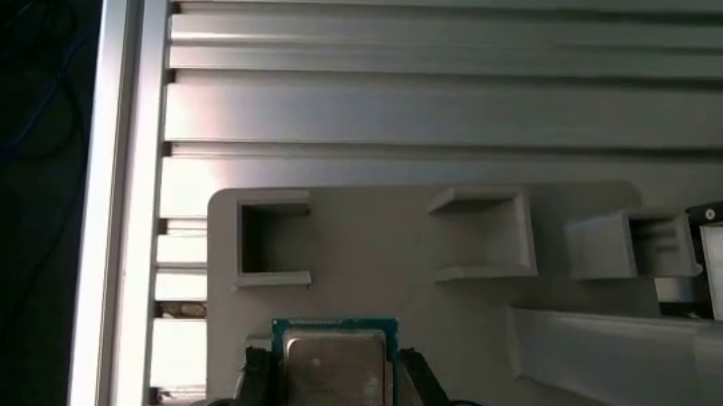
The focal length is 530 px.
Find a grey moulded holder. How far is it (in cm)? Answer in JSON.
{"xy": [484, 221], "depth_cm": 25.7}
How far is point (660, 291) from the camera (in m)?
0.26
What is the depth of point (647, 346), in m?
0.15
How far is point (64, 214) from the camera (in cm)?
108.9
